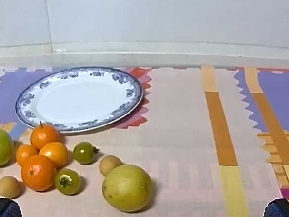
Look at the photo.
Query: the yellow-green pear-like fruit seen at <128, 188> how wide
Answer in a sentence.
Result: The physical width of the yellow-green pear-like fruit seen at <128, 188> comes out to 5.2 centimeters.
Query: Could you estimate how far the yellow-green pear-like fruit seen at <128, 188> is from the camera? Answer in a sentence.
Result: The depth of the yellow-green pear-like fruit seen at <128, 188> is 27.7 centimeters.
